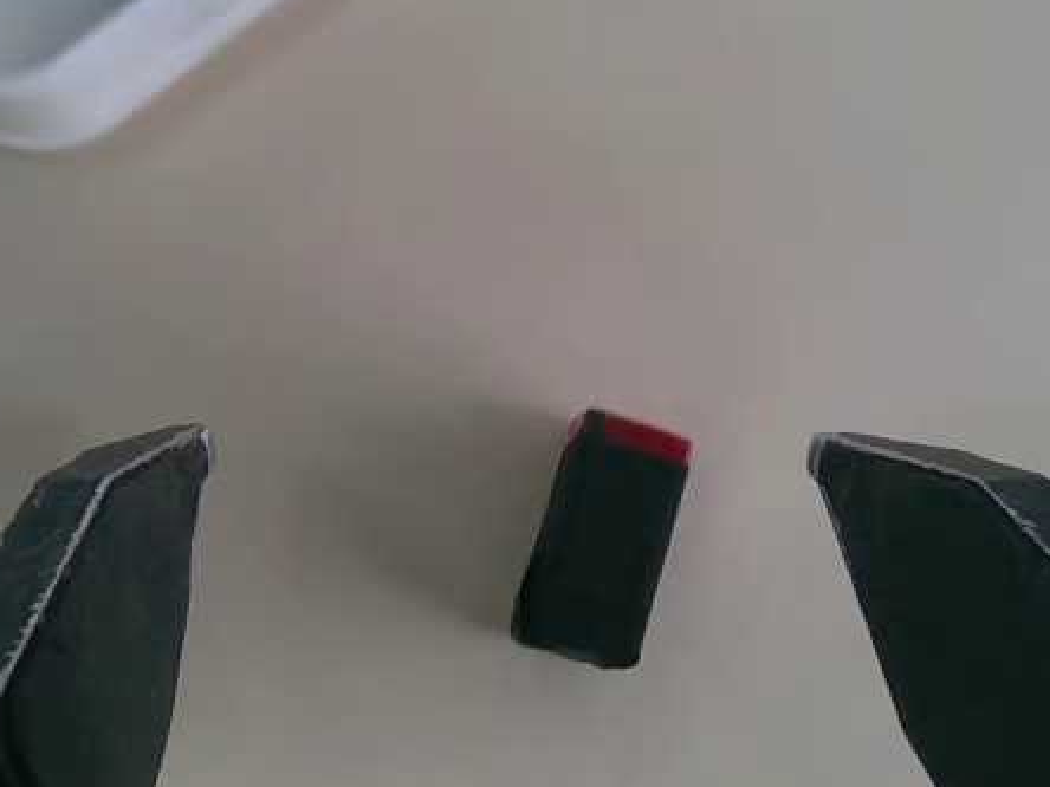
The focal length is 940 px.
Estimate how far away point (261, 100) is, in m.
0.139
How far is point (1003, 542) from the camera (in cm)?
7.1
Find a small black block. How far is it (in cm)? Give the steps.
Position in the image: (604, 532)
Endpoints: (570, 657), (632, 422)
Size in pixels = √((632 − 570)² + (657 − 422)²) = 243 px
True size ≈ 3.0 cm
Depth = focal length × true size / size in pixels = 940 × 3.0 / 243 = 11.6 cm
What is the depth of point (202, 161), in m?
0.137
